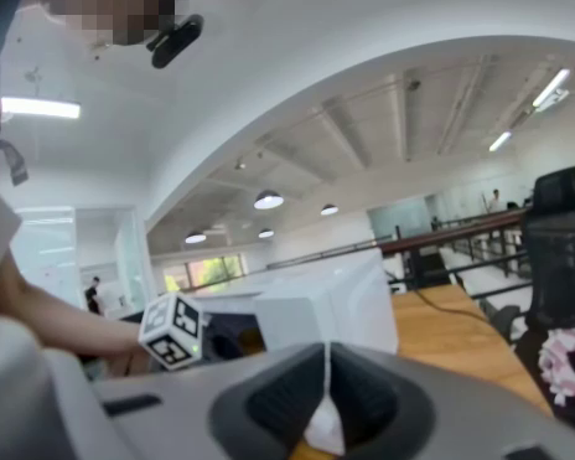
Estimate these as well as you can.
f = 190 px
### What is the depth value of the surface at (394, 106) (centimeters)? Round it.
~293 centimeters

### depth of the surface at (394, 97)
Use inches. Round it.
~107 inches

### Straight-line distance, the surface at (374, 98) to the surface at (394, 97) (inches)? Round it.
~15 inches

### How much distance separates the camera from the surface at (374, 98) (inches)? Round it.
~112 inches

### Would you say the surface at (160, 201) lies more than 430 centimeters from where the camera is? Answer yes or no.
no

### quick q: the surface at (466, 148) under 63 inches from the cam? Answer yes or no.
no

